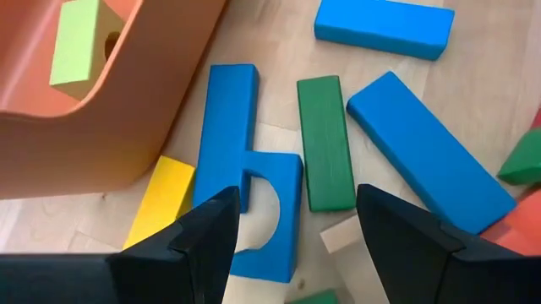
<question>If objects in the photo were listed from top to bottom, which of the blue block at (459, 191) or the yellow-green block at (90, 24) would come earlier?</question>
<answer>The yellow-green block</answer>
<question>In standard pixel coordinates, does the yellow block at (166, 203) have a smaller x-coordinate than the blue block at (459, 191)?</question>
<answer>Yes</answer>
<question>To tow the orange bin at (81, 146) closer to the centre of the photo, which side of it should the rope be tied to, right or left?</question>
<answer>Right</answer>
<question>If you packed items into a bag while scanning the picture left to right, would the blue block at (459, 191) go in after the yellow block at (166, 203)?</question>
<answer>Yes</answer>
